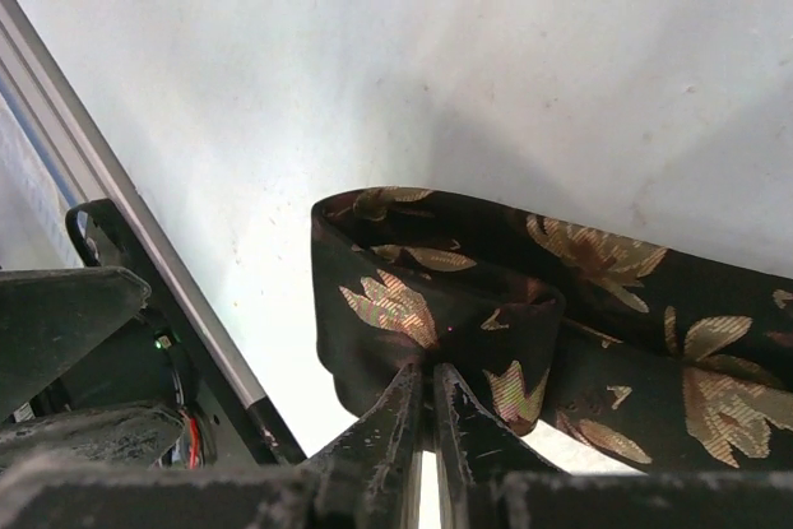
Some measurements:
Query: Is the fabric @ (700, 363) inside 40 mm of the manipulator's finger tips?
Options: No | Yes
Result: No
